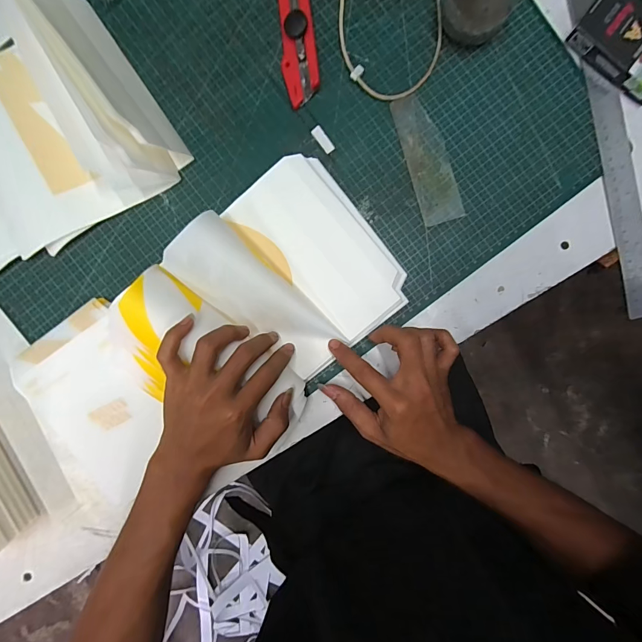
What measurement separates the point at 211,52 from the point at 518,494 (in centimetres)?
52.4

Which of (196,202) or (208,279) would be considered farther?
(196,202)

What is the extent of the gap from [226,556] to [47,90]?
118.0cm

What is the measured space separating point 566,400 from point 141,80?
1.204 m

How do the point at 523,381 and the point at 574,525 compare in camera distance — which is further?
the point at 523,381

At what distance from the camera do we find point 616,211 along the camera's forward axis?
356mm

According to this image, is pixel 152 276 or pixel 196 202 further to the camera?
pixel 196 202

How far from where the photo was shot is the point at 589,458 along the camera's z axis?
1003 mm

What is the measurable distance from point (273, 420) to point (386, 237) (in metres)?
0.208

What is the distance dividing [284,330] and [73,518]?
301mm

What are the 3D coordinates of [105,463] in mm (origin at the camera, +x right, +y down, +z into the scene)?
(-216, 145, 358)

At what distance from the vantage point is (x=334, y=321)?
35.2cm

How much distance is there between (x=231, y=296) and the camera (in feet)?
1.091

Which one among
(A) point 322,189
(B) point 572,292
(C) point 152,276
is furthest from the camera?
(B) point 572,292

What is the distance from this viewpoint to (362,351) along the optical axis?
360mm

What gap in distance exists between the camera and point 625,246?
1.155ft

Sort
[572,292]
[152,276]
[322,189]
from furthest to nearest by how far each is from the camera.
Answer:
[572,292] > [322,189] > [152,276]

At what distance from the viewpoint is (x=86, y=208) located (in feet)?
1.187

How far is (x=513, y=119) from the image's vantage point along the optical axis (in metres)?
0.357

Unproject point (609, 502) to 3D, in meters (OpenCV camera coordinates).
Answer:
(0.833, 0.525, 0.981)

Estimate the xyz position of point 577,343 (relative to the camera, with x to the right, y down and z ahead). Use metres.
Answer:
(0.751, 0.067, 1.021)

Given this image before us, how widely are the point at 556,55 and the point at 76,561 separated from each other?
71.4 centimetres

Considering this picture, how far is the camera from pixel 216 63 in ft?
1.199
